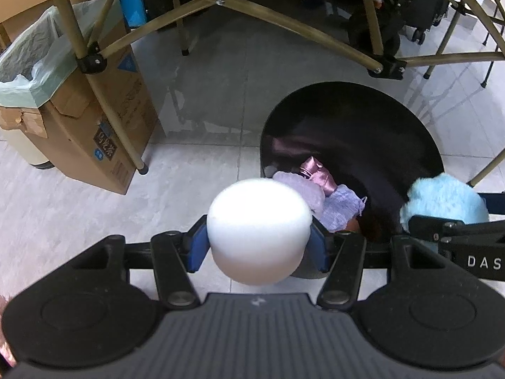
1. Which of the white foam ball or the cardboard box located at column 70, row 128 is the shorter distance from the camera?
white foam ball
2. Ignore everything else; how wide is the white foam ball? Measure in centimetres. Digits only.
5.1
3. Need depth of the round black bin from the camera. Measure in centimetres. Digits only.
37.9
